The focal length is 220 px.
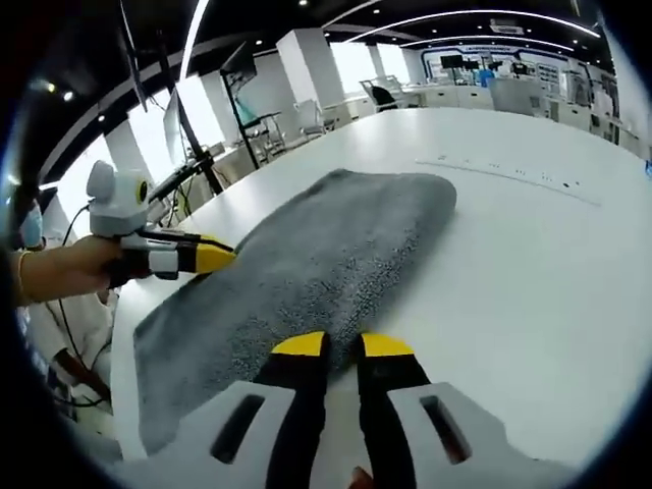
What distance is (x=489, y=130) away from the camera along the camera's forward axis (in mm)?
354

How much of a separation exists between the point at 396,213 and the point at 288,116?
507.8cm

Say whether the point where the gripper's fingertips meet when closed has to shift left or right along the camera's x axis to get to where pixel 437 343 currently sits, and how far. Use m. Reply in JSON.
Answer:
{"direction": "right", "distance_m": 0.046}

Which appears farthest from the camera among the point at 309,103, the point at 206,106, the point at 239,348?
the point at 206,106

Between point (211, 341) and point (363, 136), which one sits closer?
point (211, 341)

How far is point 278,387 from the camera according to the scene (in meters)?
0.058

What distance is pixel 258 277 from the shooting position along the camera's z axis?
169mm

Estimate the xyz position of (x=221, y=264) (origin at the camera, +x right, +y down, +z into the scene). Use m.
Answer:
(-0.120, 0.027, 0.201)

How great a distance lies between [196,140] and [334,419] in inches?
32.20

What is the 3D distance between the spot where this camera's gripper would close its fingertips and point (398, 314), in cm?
2.9

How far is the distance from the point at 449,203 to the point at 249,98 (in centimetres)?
496.8

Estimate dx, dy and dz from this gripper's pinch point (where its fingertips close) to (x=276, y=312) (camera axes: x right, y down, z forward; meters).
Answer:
(-0.051, -0.007, 0.005)

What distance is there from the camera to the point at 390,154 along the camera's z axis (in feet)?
1.157

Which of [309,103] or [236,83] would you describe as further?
[309,103]

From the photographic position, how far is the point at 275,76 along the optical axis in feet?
12.362

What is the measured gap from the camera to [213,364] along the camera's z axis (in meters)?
0.111

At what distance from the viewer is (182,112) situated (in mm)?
498

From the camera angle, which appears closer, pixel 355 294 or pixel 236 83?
pixel 355 294

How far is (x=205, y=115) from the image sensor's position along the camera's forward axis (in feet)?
11.020

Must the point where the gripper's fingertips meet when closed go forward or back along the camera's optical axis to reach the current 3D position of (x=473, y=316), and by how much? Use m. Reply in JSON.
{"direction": "back", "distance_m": 0.021}

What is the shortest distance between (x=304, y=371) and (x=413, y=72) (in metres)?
6.991

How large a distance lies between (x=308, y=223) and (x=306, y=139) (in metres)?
2.963

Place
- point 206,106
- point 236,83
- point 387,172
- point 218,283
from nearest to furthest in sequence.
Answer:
point 218,283 < point 387,172 < point 236,83 < point 206,106

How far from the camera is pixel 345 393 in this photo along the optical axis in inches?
3.79

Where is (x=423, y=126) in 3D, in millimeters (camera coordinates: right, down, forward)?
(221, -287, 470)

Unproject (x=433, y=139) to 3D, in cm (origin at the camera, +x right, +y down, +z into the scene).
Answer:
(19.4, -20.0, 37.1)

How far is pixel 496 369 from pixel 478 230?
0.388 ft
